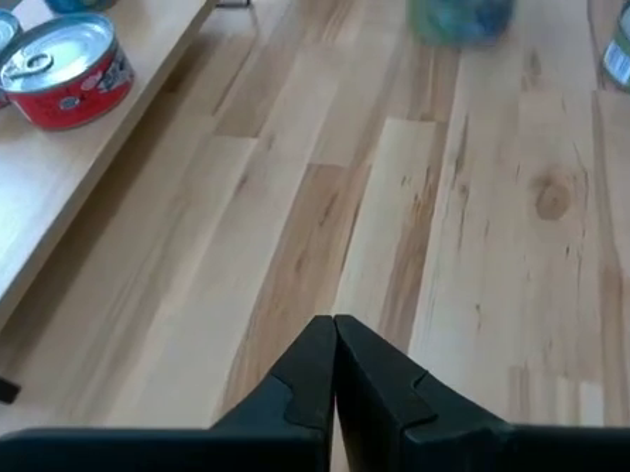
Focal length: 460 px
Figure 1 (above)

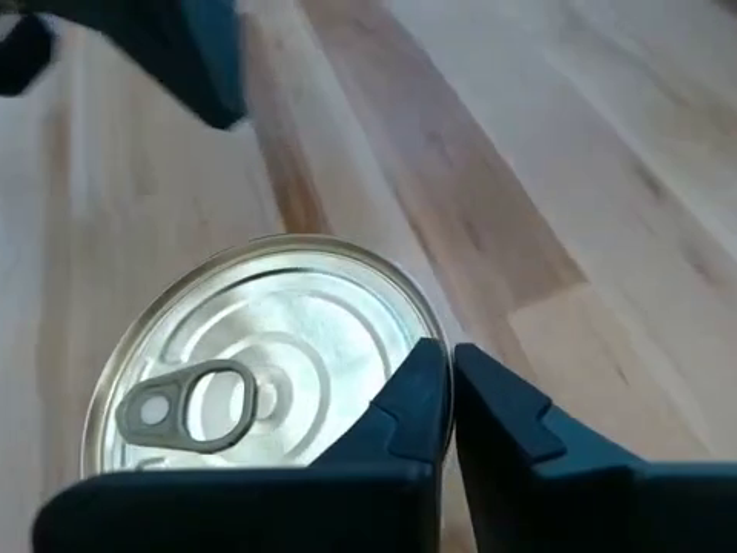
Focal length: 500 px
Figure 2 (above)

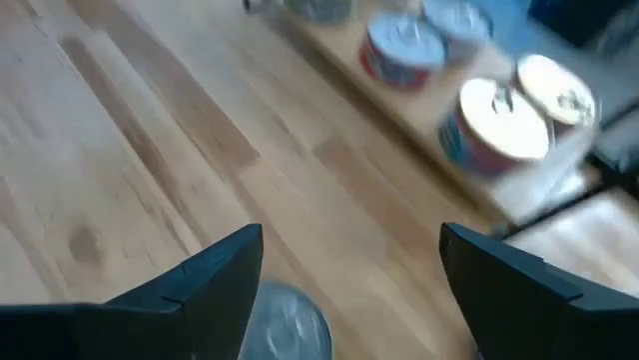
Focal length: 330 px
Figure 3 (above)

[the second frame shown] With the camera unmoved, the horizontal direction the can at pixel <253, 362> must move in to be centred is right.
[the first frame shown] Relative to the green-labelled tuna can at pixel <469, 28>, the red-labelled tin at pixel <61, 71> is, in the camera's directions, 286 millimeters to the left, 61 millimeters down and 68 millimeters back.
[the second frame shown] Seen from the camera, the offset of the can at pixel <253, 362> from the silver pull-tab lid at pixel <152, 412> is 22 millimeters to the right, 11 millimeters up and 6 millimeters forward.
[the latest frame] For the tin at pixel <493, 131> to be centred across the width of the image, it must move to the left.
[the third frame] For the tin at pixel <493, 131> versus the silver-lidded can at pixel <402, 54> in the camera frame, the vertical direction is down.
